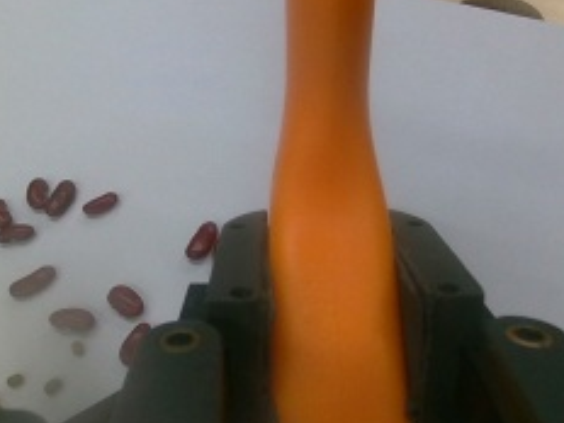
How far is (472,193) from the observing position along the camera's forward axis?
7.98 inches

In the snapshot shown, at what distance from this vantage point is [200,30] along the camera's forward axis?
271mm

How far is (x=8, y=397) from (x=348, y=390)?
0.14 metres

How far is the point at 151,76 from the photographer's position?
0.836 feet

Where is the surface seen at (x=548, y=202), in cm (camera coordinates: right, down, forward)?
(9.9, -0.3, 19.8)

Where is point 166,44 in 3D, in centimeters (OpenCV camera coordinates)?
(-5.8, -8.4, 26.7)

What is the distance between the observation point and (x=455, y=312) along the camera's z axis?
7.3 cm

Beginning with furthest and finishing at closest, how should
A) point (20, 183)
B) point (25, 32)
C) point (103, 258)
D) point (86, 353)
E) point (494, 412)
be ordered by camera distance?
point (25, 32) > point (20, 183) > point (103, 258) > point (86, 353) > point (494, 412)

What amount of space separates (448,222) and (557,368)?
13.8cm

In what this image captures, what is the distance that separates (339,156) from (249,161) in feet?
0.46

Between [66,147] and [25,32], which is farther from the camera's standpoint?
[25,32]

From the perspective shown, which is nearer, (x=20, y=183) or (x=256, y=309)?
(x=256, y=309)

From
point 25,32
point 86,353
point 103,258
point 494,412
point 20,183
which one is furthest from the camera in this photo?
point 25,32

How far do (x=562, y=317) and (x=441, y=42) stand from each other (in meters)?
0.14

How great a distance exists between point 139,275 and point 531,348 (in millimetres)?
153

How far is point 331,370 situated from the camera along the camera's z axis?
7.6cm

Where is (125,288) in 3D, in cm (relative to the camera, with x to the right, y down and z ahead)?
(-5.7, 2.8, 18.9)

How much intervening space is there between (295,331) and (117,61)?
0.22 meters

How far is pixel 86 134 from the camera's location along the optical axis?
23.7cm

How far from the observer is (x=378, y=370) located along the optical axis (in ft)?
0.25

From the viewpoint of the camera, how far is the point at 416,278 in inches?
3.10

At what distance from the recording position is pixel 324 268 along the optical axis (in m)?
0.08

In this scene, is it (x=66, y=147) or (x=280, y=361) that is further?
(x=66, y=147)
